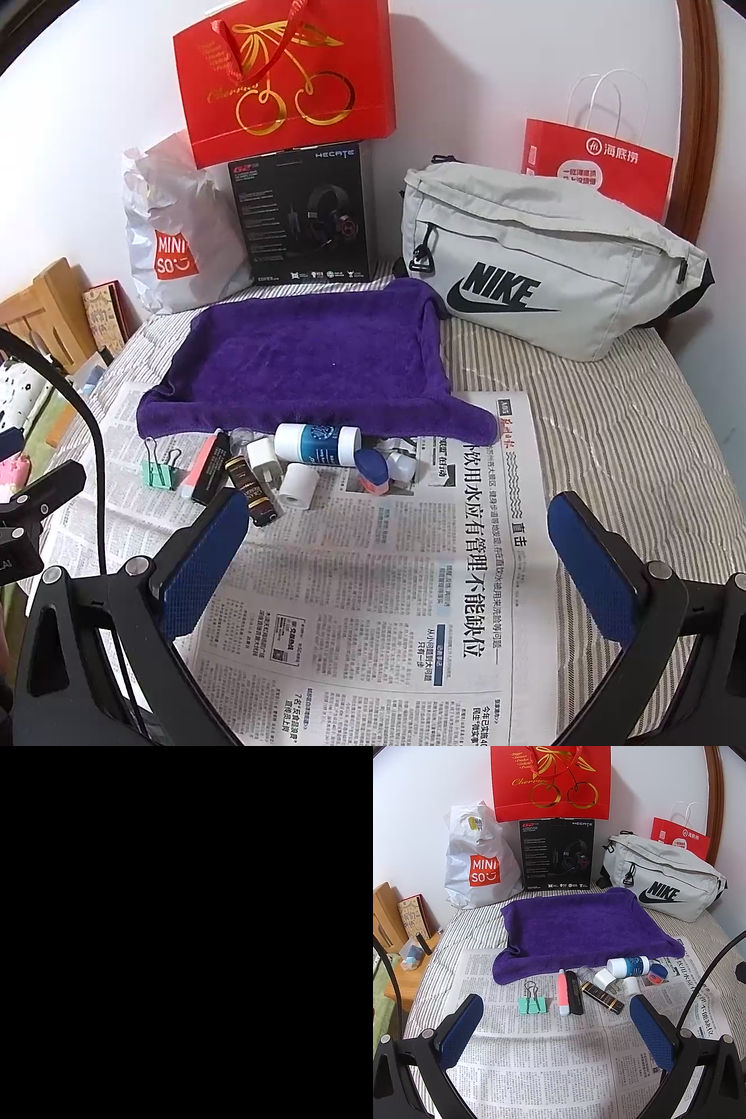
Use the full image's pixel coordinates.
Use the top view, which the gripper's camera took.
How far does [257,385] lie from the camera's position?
405mm

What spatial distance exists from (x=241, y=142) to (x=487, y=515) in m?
0.571

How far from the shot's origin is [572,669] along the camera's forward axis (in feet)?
0.511

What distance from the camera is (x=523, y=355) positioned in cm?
41.1

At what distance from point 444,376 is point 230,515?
276mm

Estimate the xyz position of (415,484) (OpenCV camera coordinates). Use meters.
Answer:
(0.037, 0.097, 0.298)

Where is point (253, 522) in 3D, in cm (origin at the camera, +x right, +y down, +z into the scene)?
(-10.4, 12.7, 27.2)

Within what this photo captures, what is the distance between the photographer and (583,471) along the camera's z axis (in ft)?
0.928

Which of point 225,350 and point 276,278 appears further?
point 276,278

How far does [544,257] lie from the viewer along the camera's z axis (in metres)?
0.354

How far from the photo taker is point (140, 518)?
281mm

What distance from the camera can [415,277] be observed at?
0.470m

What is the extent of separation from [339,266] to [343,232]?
0.203 feet

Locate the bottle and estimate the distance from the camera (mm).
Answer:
(318,443), 303 mm

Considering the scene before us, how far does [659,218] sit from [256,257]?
674 millimetres

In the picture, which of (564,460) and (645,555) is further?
(564,460)

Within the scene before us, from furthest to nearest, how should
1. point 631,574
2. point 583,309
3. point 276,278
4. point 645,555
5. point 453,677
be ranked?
point 276,278 → point 583,309 → point 645,555 → point 453,677 → point 631,574

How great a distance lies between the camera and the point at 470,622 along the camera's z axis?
0.665ft
